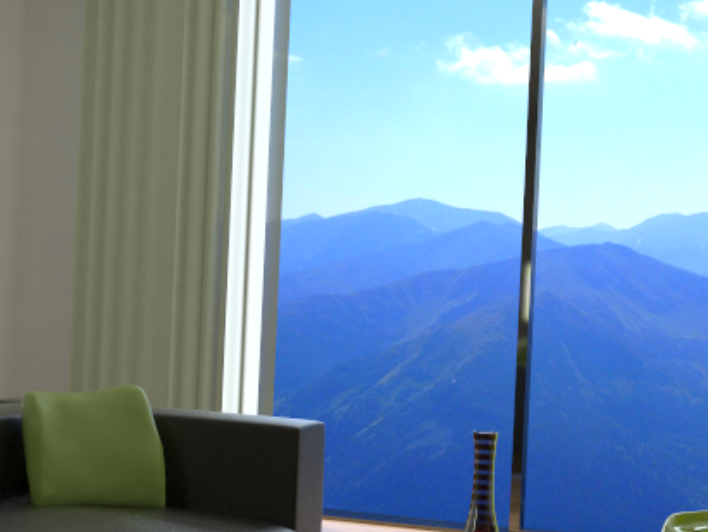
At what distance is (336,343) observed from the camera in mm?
12655

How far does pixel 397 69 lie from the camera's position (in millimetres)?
12737

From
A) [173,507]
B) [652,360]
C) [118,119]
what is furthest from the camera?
[652,360]

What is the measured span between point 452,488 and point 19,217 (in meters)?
6.34

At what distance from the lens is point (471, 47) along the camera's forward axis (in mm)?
12738

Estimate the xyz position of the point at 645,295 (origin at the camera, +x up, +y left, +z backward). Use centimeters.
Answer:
(-24, -229, -1248)

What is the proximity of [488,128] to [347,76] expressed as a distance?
48.4 inches

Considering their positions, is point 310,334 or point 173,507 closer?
point 173,507

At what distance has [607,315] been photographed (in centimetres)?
1254

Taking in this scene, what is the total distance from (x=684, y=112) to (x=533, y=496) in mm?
3291

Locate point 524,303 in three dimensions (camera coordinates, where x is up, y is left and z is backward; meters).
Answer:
(-0.16, -0.71, -6.52)

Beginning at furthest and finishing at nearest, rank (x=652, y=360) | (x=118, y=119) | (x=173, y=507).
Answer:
1. (x=652, y=360)
2. (x=118, y=119)
3. (x=173, y=507)

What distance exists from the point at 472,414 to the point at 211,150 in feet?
20.9

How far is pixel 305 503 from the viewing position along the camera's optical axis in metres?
4.38

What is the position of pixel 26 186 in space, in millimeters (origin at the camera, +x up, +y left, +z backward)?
(380, 1561, -7190)

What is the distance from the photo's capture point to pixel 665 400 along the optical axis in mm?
12412

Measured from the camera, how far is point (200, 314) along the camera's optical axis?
268 inches

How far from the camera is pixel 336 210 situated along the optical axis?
12663 millimetres

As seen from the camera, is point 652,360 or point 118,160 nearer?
point 118,160

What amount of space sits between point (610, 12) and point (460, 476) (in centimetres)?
393

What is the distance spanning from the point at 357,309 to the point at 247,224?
5.98 metres

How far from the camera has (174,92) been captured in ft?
22.4
